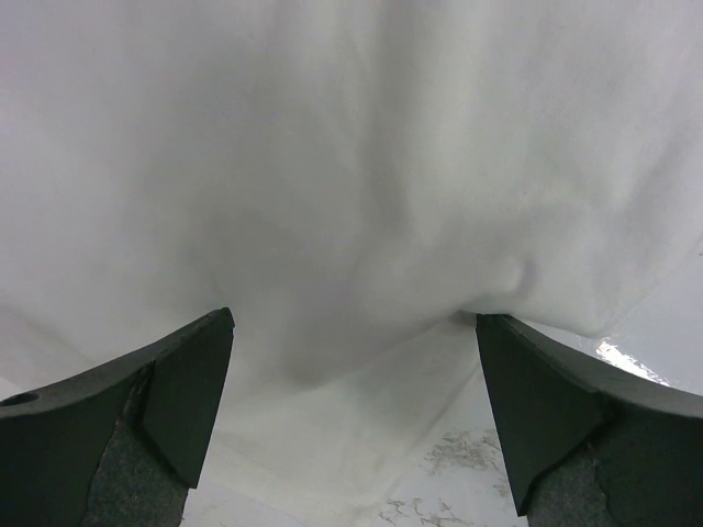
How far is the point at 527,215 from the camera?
0.135 meters

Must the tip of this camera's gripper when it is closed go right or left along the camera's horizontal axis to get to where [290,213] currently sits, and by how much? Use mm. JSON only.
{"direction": "left", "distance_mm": 21}

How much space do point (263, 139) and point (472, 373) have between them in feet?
0.366

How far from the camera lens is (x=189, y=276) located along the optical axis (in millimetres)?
159

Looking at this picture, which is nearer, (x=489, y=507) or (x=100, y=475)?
(x=100, y=475)

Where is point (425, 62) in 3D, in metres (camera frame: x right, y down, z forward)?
(0.019, -0.058, 0.122)

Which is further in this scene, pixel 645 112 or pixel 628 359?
pixel 628 359

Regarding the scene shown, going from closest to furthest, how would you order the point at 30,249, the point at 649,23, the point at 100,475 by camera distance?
the point at 100,475, the point at 649,23, the point at 30,249

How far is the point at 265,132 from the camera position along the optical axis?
13.5 cm

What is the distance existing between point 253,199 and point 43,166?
0.250 ft

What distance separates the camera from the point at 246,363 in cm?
17.2

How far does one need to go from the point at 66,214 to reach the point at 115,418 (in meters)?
0.109

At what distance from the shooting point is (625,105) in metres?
0.120

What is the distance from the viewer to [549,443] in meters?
0.094

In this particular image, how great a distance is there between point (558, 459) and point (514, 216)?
0.073 metres

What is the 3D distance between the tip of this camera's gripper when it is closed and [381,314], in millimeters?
12

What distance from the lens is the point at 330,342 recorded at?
0.163 meters

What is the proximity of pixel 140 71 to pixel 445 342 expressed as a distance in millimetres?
135

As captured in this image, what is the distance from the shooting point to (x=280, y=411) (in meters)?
0.180

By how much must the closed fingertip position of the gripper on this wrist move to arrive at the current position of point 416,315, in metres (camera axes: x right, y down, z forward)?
(0.023, -0.001, 0.005)

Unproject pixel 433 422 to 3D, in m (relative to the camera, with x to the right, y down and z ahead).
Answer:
(0.030, 0.063, 0.173)

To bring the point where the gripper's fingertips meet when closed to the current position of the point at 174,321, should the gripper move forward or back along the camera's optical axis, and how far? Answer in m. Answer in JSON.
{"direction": "forward", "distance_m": 0.019}

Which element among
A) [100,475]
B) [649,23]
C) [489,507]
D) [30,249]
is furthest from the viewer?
[489,507]

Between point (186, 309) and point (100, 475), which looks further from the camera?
point (186, 309)

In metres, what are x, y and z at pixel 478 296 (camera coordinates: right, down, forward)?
(0.041, 0.011, 0.148)

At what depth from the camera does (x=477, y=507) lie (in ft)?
0.624
